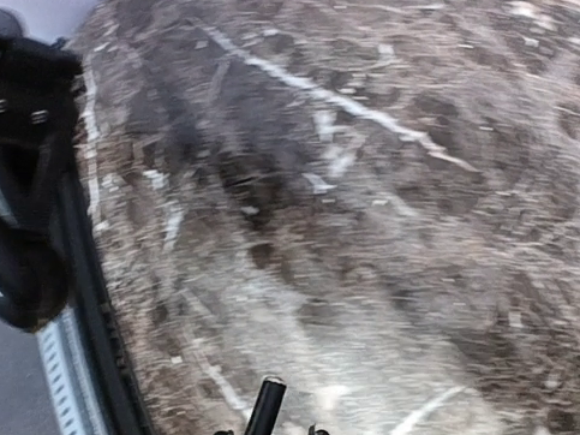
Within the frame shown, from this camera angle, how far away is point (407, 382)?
16.8cm

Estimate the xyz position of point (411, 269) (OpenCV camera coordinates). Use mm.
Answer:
(55, 23, 182)

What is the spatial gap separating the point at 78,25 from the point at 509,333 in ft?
2.19

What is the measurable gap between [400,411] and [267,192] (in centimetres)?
13.8

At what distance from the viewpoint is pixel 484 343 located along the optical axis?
0.15 meters

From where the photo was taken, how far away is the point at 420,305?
175 millimetres

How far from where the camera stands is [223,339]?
0.744 feet

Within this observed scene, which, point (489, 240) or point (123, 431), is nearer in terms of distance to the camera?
point (489, 240)

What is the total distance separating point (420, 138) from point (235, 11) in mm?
197

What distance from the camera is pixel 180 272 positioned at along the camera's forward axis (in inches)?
10.15

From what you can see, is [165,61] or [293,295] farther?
[165,61]

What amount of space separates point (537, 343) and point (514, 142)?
0.09m

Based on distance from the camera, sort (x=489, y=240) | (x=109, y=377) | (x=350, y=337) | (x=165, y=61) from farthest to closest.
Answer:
(x=165, y=61), (x=109, y=377), (x=350, y=337), (x=489, y=240)

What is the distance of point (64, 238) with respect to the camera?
0.36 m

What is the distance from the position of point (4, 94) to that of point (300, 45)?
7.09 inches

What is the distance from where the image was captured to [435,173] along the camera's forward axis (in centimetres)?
18.7

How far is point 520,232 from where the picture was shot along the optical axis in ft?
0.52

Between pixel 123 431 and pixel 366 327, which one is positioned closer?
pixel 366 327

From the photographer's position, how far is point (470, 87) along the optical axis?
18.7 centimetres

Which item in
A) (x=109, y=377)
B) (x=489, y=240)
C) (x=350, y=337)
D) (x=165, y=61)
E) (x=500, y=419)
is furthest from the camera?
(x=165, y=61)

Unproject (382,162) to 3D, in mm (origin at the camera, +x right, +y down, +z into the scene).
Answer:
(46, -28, 203)

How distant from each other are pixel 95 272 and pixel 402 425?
265mm

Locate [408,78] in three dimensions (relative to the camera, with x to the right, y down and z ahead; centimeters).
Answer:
(6.4, -7.4, 20.6)
